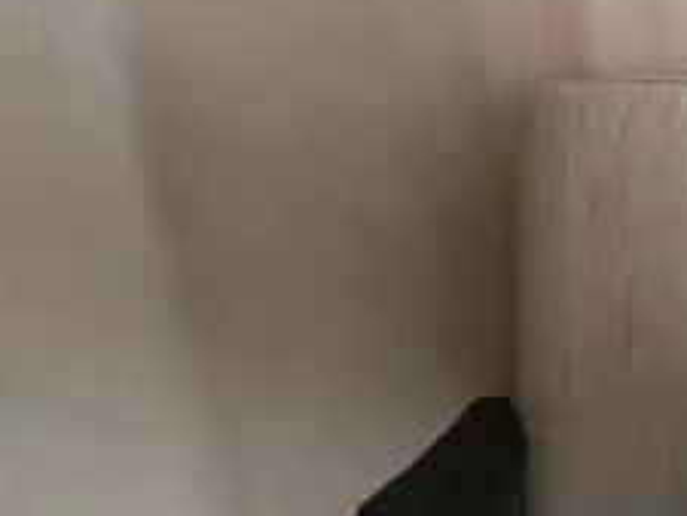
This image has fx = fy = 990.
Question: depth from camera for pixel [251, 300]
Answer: The camera is 12 cm from pixel [251, 300].

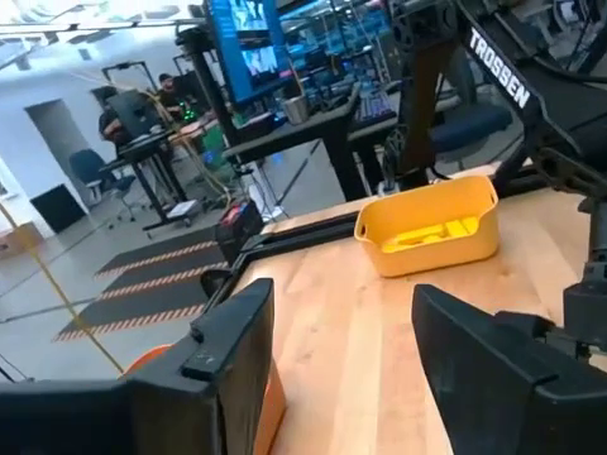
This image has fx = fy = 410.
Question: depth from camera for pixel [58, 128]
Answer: The camera is 554 cm from pixel [58, 128].

